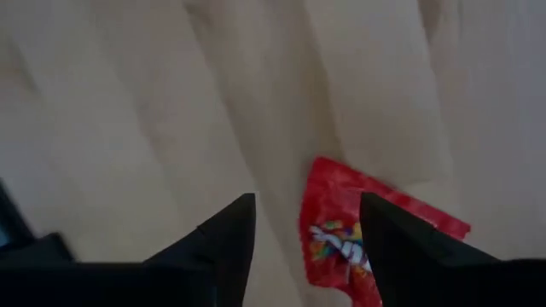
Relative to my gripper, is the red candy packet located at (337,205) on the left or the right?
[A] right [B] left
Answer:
[A]
